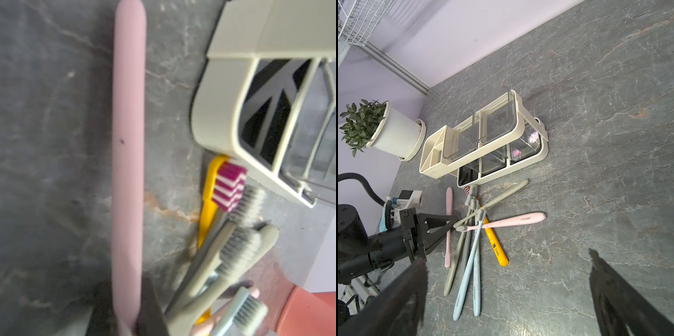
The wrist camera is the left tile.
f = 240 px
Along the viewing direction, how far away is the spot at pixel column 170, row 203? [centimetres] Close to 10.4 cm.
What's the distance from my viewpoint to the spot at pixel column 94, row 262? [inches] That's 3.1 in.
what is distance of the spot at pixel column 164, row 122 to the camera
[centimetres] Approximately 8.6 cm.
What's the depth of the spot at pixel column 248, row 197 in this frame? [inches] 4.9 in.
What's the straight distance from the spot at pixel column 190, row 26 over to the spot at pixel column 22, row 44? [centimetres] I'd say 5.7 cm.
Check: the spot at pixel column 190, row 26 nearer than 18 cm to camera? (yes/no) Yes
